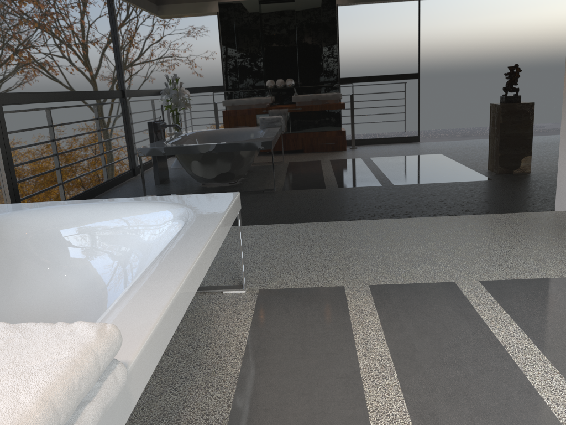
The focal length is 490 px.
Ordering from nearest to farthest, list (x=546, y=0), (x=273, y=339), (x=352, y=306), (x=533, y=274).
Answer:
(x=273, y=339), (x=352, y=306), (x=533, y=274), (x=546, y=0)

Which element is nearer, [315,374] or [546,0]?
[315,374]

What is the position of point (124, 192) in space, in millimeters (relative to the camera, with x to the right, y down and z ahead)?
(-1186, -114, 3672)

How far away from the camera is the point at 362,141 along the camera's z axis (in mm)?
3499

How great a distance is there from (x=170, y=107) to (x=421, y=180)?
188cm

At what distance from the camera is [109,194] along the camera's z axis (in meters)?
3.68

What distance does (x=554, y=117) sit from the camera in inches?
134

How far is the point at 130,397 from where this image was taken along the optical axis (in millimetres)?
912

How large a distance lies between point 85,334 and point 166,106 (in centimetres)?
293

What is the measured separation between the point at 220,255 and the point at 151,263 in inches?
62.5

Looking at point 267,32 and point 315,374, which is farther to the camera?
point 267,32

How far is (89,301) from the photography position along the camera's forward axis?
7.29 feet

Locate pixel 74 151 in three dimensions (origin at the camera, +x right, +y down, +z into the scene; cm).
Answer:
(-154, -41, 362)

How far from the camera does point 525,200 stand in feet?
11.6

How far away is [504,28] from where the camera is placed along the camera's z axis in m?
3.28

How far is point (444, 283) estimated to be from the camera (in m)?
2.43

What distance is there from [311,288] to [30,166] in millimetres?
2457

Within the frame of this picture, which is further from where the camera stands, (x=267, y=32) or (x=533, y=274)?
(x=267, y=32)

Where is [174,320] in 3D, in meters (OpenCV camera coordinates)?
(-0.27, 0.28, 1.22)

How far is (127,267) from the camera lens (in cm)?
226

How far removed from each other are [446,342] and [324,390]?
1.84 feet

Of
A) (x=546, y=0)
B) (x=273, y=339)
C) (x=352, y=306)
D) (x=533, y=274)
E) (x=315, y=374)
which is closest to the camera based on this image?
(x=315, y=374)

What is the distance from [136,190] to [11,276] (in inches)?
61.3
